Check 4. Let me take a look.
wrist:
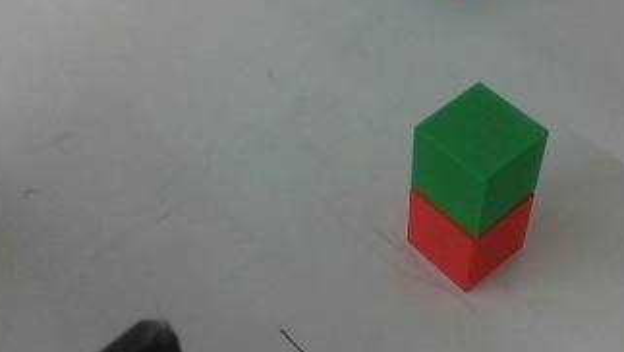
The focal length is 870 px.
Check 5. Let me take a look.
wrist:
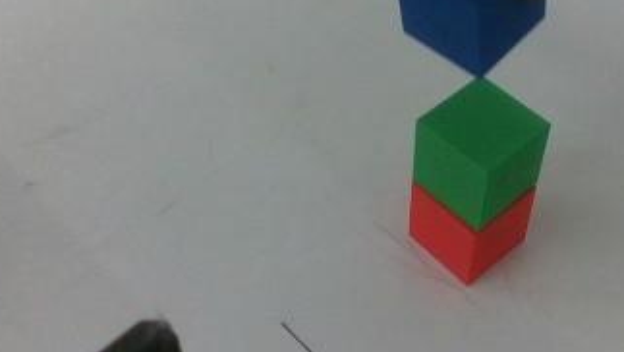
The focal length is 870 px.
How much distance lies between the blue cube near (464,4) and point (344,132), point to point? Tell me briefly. It comes to 209 millimetres.
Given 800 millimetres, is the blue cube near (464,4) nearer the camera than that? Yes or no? yes
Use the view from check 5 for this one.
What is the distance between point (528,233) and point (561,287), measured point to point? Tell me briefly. I'd say 41 millimetres.
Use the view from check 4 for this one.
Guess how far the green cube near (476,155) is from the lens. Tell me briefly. I'd estimate 435 millimetres.
